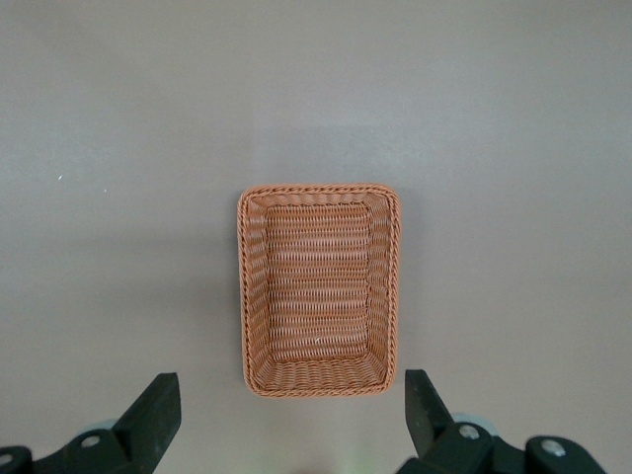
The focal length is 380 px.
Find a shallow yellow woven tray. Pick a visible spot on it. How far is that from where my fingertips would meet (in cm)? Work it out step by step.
Where the fingertips would meet: at (293, 377), depth ≈ 16.4 cm
Shallow yellow woven tray: at (319, 244), depth ≈ 63.5 cm
Ahead = object depth - fingertip depth = 63.5 - 16.4 = 47.1 cm
Right of the fingertips ≈ 1.2 cm
Down from the fingertips ≈ -5.0 cm
Distance = sqrt(ahead^2 + right^2 + down^2) = sqrt(47.1^2 + 1.2^2 + (-5.0)^2) = 47.4 cm
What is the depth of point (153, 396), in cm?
12.9
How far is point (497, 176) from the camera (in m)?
0.626
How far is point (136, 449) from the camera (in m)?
0.114
